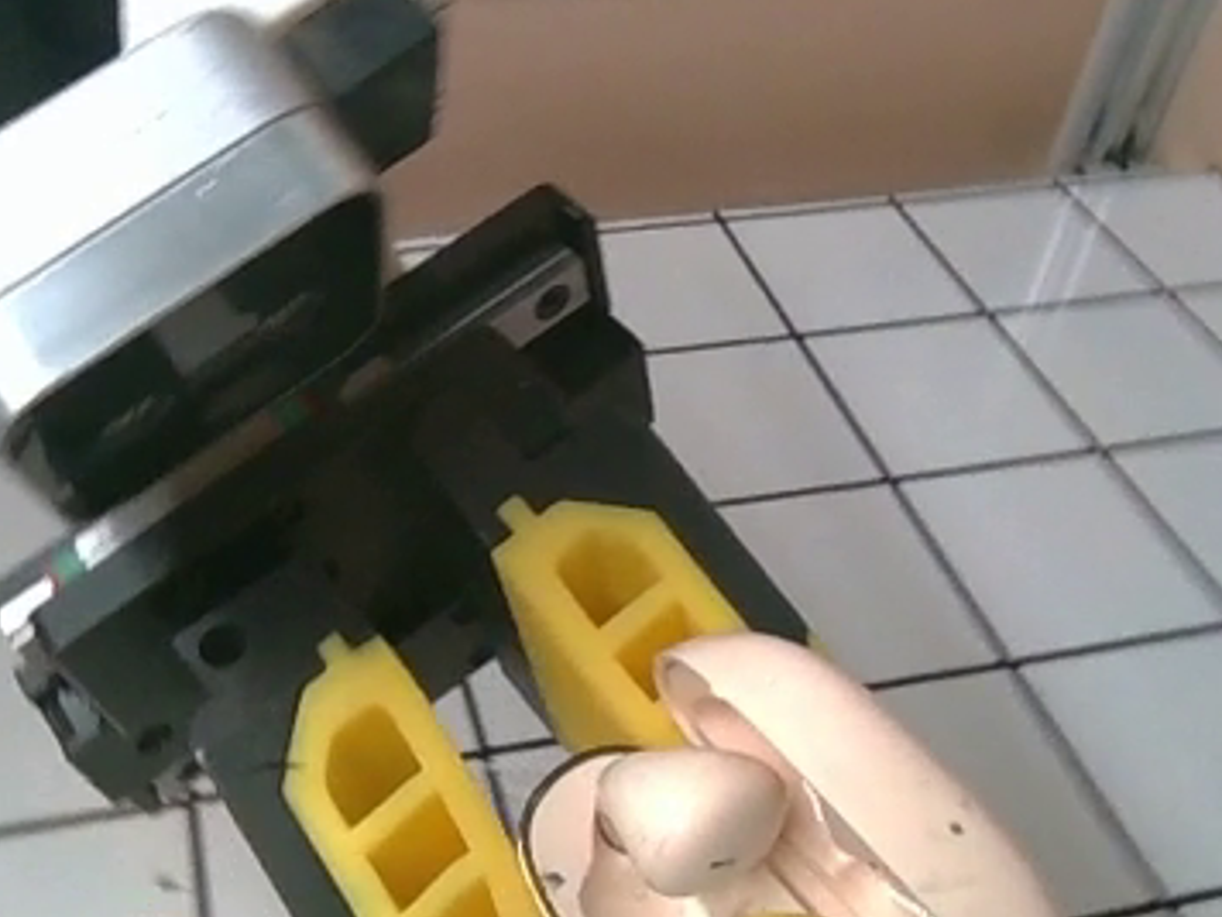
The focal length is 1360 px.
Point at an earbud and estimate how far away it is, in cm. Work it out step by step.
Position in the image: (698, 812)
Edge pixels: (598, 822), (784, 822)
Apparent size = 784 - 598 = 186 px
Actual size: about 1.9 cm
Depth = focal length * actual size / apparent size = 1360 * 1.9 / 186 = 13.9 cm
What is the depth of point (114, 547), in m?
0.17
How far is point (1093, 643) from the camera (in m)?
0.51
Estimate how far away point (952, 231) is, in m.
0.71
